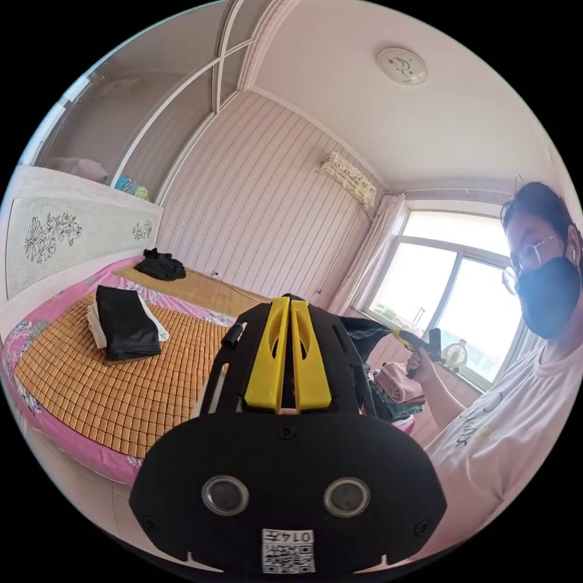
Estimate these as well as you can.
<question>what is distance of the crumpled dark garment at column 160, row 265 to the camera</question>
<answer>Roughly 1.17 m</answer>
